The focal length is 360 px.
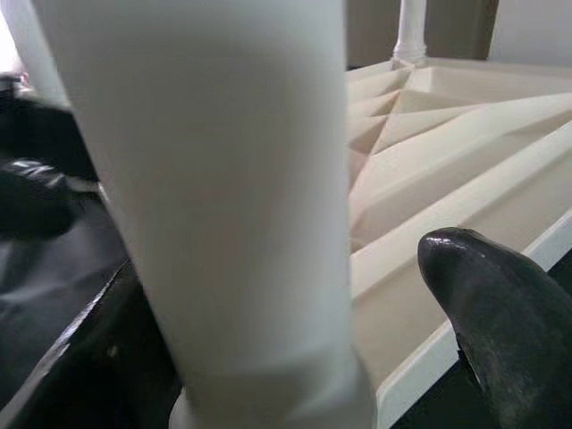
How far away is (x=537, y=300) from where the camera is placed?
0.06 meters

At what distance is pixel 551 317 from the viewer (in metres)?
0.06

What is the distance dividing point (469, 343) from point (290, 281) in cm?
4.6

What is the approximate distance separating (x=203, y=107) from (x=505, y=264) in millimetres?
63

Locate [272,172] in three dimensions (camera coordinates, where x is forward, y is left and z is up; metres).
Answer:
(0.052, 0.002, 0.006)

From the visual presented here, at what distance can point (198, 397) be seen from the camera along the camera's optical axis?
2.56 inches

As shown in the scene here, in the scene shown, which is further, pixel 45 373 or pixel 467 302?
pixel 467 302

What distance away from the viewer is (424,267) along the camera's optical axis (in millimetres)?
96

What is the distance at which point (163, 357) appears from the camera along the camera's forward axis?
0.206ft

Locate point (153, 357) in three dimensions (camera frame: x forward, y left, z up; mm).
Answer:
(61, 23, -25)

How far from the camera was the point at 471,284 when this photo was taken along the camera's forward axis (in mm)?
76

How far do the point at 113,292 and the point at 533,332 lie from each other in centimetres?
7.2

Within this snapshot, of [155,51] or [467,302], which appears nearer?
[155,51]

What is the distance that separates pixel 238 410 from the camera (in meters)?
0.06

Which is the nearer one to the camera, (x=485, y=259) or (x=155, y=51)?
(x=155, y=51)

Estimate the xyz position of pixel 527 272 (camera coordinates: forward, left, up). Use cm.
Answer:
(6.8, -4.6, -1.2)

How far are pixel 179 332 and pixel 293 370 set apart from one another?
2.0cm

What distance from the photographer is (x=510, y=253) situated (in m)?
0.07

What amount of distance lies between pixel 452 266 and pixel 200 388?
2.32 inches

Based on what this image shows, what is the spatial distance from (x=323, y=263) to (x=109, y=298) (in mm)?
36

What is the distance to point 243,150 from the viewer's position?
0.05 meters
